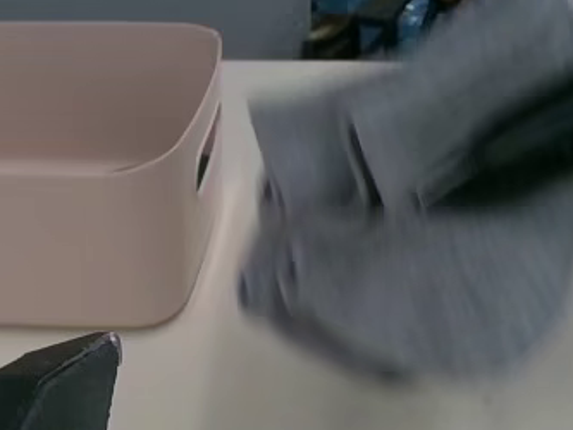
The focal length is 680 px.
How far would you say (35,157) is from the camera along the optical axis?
46.0cm

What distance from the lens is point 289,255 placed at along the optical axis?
17.6 cm

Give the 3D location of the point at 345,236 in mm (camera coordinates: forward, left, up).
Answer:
(177, -15, -6)

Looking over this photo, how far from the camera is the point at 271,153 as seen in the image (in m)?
0.170

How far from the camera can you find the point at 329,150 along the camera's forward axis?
0.168m

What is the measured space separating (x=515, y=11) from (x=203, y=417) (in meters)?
0.201

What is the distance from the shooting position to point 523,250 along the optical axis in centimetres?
18.8

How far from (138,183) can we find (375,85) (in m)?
0.143

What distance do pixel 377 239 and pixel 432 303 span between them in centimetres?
2.3

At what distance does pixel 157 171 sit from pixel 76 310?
0.285 feet

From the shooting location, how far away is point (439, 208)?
181 mm

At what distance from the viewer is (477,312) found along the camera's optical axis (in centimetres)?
18.2

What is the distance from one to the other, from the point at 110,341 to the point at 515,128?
12.5 cm

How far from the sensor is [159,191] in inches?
11.51

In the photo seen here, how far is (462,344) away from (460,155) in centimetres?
5.0

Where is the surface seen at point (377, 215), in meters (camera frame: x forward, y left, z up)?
(0.175, -0.023, 0.000)

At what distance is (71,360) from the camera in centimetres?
7.9

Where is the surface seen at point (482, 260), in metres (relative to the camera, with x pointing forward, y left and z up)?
(0.184, -0.053, -0.012)
